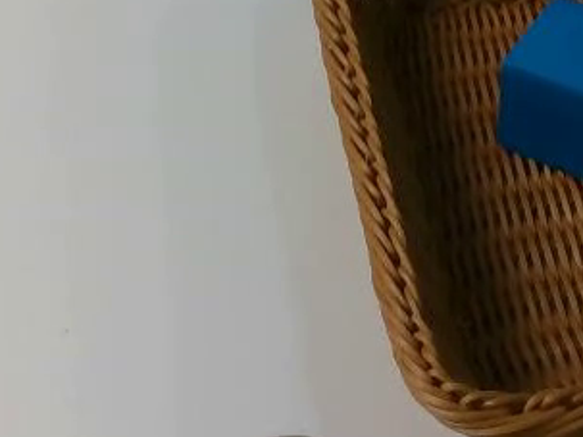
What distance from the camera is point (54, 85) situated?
23.02 inches

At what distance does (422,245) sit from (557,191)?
2.89 inches

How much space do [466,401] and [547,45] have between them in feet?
0.56

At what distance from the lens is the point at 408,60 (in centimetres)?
55.5

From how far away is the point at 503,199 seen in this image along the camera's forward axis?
0.50m

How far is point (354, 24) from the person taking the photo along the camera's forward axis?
0.51 m

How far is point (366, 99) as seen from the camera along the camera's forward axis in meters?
0.47

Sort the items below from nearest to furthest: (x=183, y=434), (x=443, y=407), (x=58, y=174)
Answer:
(x=443, y=407), (x=183, y=434), (x=58, y=174)

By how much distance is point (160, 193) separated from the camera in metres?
0.53

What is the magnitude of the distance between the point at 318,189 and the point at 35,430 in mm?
155

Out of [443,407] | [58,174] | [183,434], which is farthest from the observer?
[58,174]

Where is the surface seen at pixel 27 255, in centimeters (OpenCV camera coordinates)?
(-11.2, 1.5, 51.8)

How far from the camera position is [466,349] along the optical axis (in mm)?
449

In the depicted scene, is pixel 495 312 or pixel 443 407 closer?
pixel 443 407

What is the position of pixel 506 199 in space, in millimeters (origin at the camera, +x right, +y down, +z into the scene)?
(91, -8, 495)

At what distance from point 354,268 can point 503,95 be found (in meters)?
0.10

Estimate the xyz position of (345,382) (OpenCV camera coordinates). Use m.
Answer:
(0.021, 0.063, 0.460)

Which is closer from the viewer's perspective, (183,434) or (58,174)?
(183,434)

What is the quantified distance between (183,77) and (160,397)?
17.8 centimetres

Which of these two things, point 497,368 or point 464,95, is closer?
point 497,368

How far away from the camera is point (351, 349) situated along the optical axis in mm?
469

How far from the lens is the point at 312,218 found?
0.51 m
